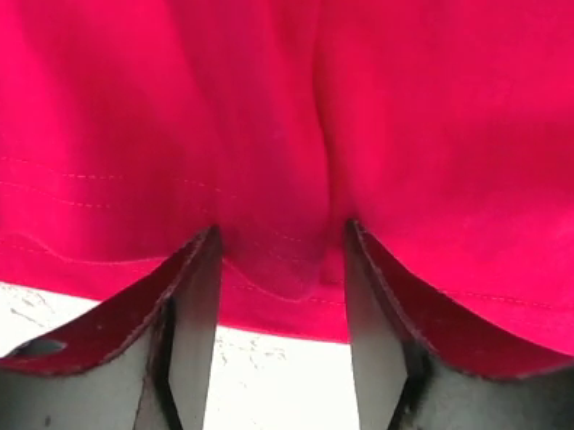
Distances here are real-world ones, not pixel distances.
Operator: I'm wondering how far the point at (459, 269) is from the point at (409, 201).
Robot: 2.9 cm
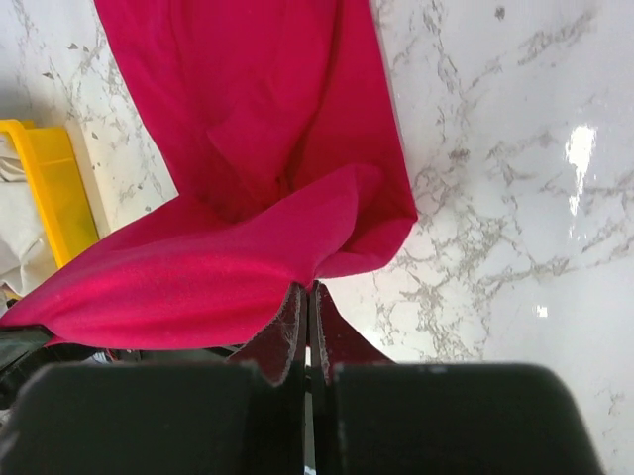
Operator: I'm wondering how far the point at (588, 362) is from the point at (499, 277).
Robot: 8.2 cm
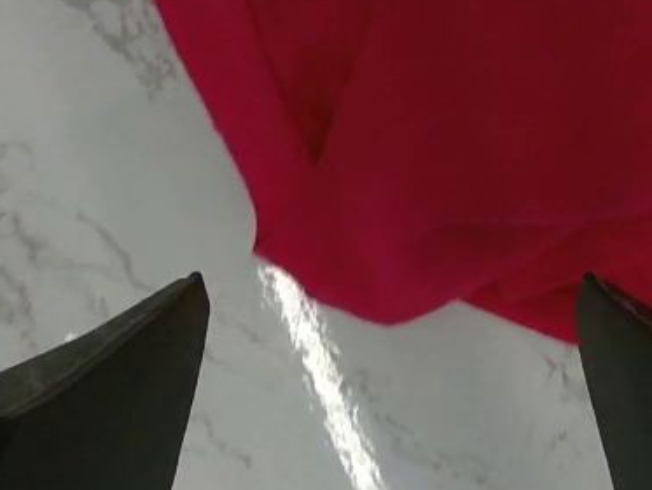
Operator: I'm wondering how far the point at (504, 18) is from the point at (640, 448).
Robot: 11.3 cm
